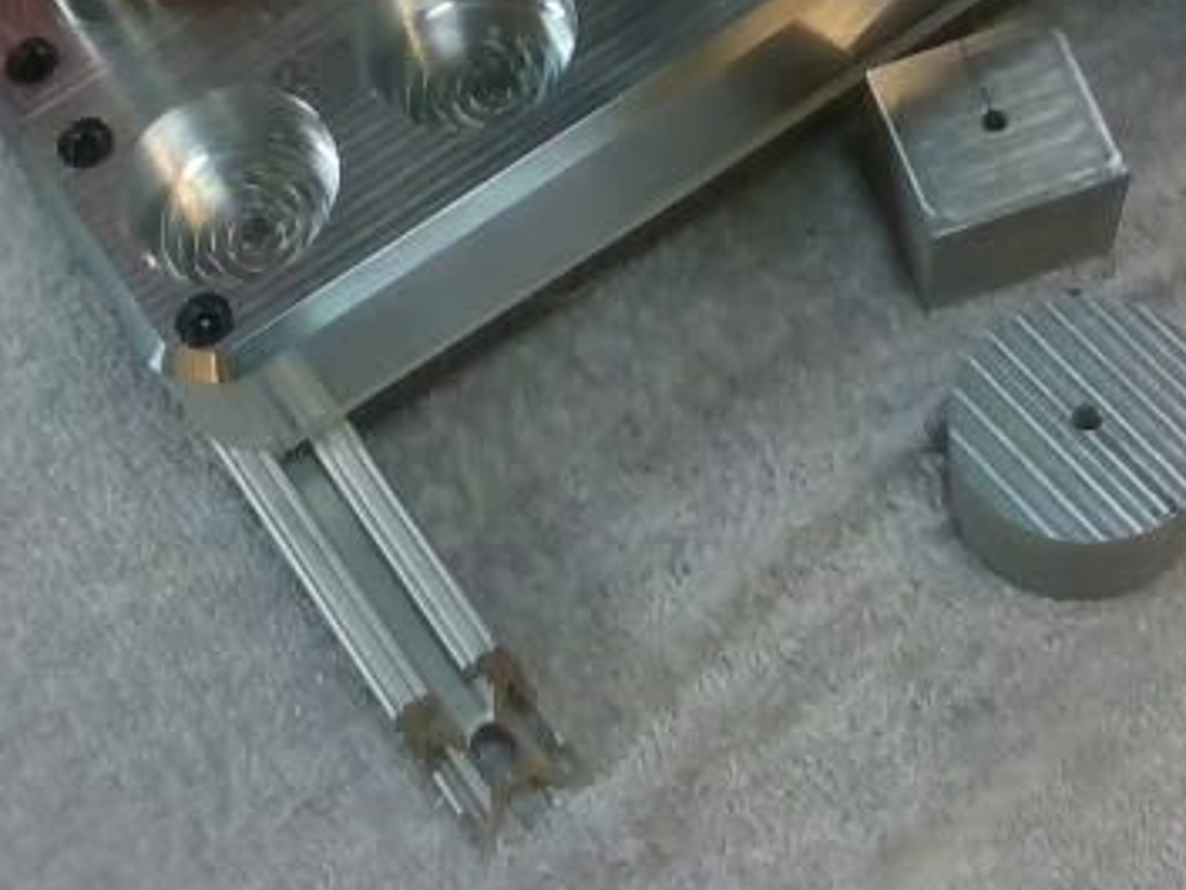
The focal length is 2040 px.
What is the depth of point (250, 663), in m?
0.40
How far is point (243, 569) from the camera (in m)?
0.41
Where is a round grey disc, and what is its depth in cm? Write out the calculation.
Position in the image: (1083, 411)
Edge pixels: (1090, 297), (1090, 596)
Size in pixels = 596 - 297 = 299 px
Actual size ~ 5.5 cm
Distance = focal length * actual size / size in pixels = 2040 * 5.5 / 299 = 37.5 cm
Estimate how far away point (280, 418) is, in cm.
38.1
